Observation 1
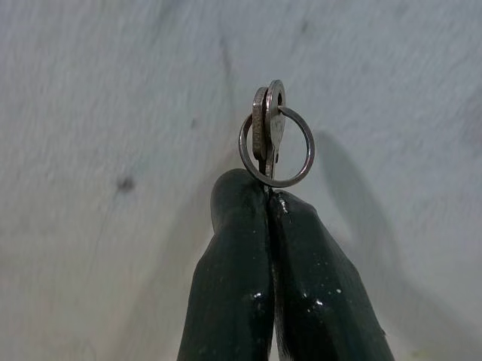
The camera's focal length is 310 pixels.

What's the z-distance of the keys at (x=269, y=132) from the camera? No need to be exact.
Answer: 10 cm
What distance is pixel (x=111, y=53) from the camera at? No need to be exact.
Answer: 10 cm
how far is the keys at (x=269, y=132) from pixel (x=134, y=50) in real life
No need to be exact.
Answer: 5 cm
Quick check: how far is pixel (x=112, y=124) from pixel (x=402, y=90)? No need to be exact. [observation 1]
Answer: 11 cm
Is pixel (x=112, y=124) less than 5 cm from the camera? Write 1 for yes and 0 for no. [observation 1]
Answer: 0
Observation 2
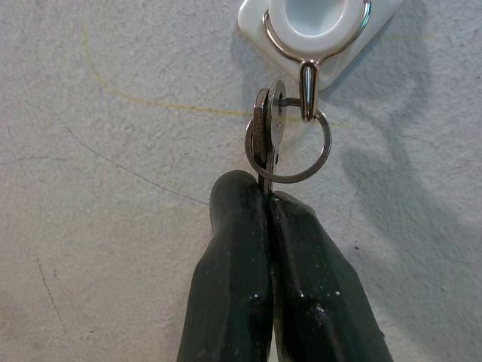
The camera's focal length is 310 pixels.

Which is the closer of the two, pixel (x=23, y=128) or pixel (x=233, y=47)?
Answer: pixel (x=233, y=47)
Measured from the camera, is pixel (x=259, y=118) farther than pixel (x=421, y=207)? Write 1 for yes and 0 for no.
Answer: 0
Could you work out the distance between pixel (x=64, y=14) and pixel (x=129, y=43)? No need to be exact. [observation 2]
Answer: 3 cm
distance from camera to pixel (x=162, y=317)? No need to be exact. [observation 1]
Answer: 19 cm
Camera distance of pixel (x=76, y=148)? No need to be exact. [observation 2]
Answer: 16 cm
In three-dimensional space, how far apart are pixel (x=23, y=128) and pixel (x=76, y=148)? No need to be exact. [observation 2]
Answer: 3 cm
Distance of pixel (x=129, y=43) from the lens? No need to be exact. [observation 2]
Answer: 13 cm
